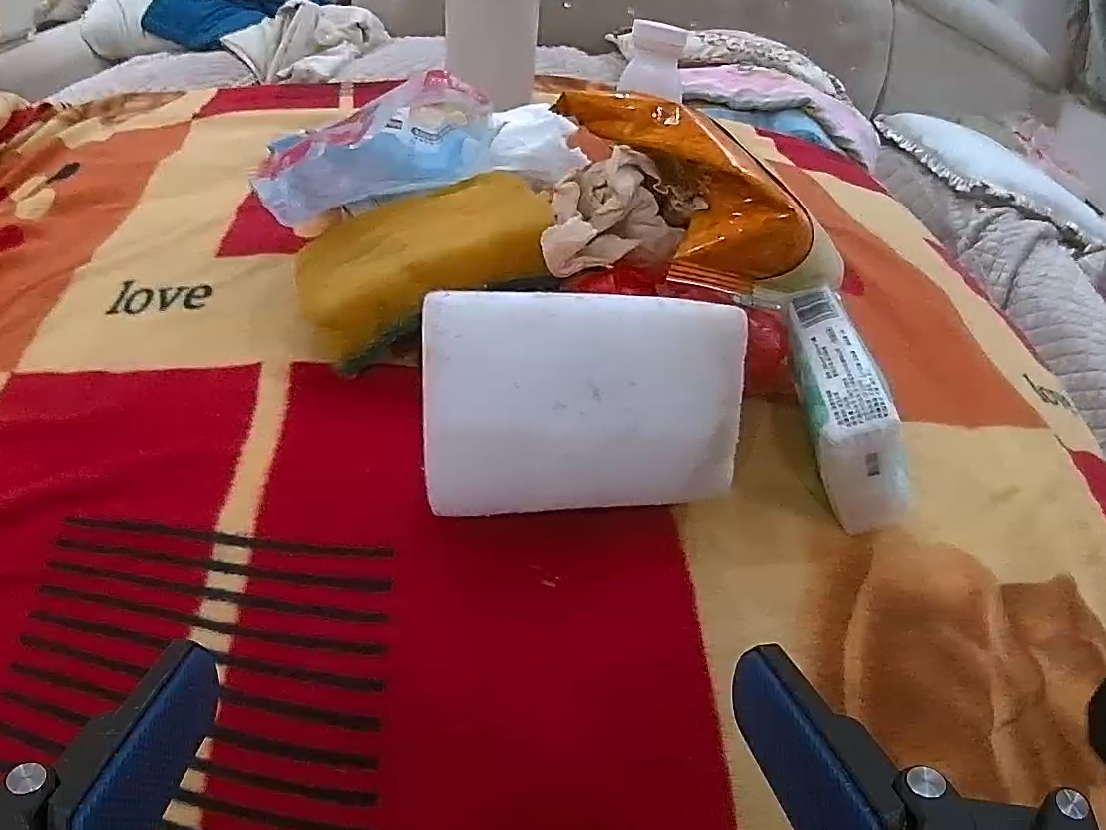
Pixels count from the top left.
Measured across, the white foam block comes to 0.056 meters.
From the lens, the white foam block is about 0.151 meters away.
